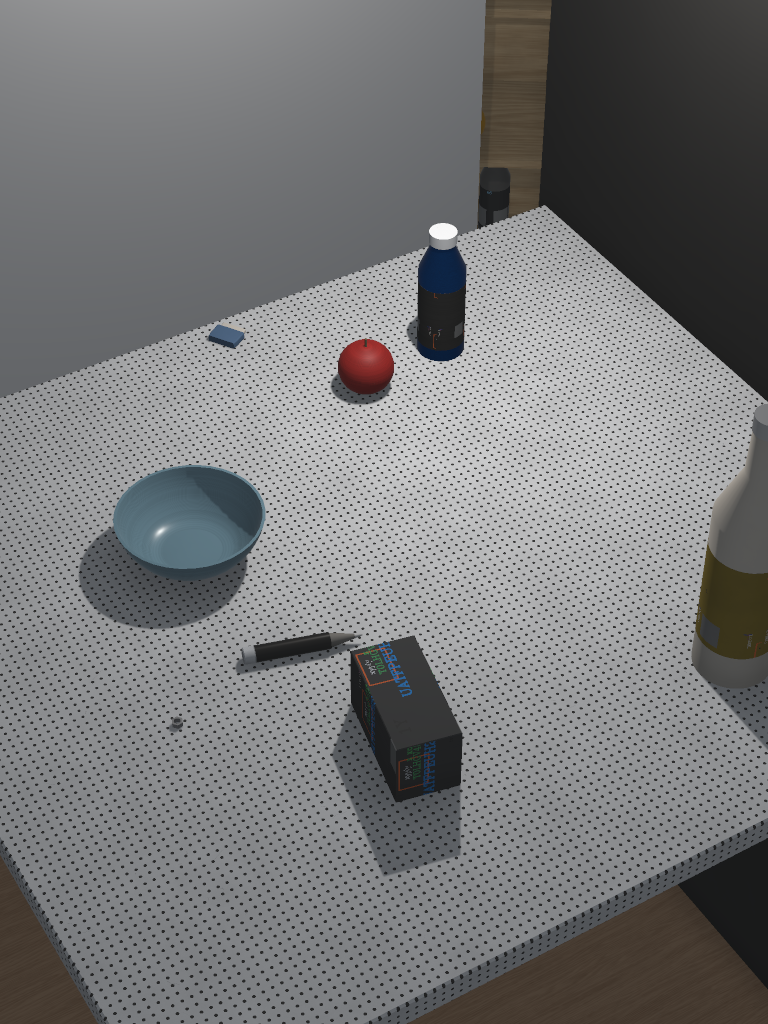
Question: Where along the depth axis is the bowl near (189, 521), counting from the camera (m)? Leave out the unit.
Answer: 2.12

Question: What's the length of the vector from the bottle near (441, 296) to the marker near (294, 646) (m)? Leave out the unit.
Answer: 0.47

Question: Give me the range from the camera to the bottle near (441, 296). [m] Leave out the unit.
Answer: 2.26

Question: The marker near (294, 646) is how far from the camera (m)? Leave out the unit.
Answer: 1.99

